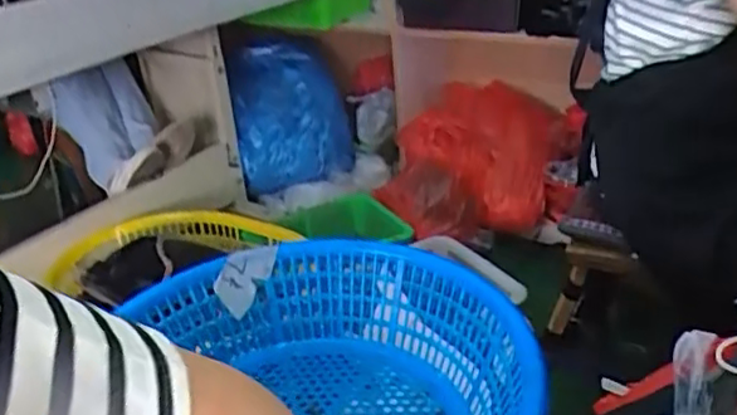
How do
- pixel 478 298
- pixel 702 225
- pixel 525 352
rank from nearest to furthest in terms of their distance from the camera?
pixel 525 352 → pixel 478 298 → pixel 702 225

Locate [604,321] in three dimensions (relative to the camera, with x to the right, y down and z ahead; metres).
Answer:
(0.414, 0.200, 1.278)

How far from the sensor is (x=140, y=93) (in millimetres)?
1706

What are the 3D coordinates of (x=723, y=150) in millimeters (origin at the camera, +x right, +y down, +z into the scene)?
(449, -72, 920)

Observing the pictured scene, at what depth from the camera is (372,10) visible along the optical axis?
1.581 meters

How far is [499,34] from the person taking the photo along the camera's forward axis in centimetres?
128.6

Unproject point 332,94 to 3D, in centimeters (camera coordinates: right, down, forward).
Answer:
(-8.5, -26.6, 172.2)

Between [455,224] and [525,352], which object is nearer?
[525,352]

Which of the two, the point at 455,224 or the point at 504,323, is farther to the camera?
the point at 455,224

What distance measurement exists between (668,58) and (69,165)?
1.570 meters

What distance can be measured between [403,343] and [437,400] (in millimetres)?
106

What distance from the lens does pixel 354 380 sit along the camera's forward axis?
91.0 centimetres

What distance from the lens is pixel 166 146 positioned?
5.293ft

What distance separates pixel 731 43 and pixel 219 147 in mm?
1144

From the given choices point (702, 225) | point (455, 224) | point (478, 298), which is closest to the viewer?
point (478, 298)

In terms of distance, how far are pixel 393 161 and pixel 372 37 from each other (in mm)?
351

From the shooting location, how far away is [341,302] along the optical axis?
0.958m

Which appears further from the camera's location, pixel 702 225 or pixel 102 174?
pixel 102 174

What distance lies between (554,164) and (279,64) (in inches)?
26.91

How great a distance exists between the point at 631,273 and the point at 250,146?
96.4 centimetres

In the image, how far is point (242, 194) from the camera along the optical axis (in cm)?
177.2

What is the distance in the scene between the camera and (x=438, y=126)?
1.654 m

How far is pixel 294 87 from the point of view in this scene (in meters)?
1.718
